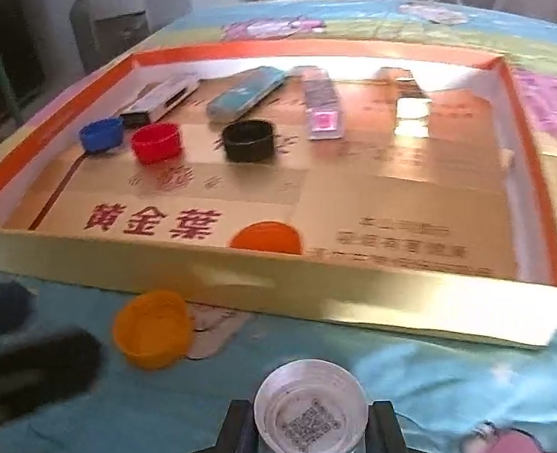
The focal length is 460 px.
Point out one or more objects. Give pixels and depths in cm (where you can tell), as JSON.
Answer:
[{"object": "clear cap", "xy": [311, 424]}, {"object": "shallow box", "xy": [250, 287], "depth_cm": 16.3}]

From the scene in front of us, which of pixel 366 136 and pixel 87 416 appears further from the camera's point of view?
pixel 366 136

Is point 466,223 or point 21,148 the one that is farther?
point 21,148

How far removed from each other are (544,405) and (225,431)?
0.348 ft

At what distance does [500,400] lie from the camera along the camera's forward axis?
13.0 centimetres

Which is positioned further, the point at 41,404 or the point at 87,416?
the point at 87,416

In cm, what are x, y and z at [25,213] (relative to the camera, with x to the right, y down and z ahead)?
(-15.5, -1.3, 25.2)

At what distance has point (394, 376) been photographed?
14.1 centimetres

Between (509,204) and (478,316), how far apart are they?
0.09 metres

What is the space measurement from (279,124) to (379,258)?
0.13 meters

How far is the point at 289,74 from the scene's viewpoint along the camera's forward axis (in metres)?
0.34

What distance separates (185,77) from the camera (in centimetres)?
35.1

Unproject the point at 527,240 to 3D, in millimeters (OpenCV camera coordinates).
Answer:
(108, 3, 179)

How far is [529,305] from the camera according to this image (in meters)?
0.13

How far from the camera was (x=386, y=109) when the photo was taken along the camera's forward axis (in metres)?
0.28

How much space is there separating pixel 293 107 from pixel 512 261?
0.18 m

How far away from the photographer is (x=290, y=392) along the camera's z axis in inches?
4.70

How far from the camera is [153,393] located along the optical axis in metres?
0.15
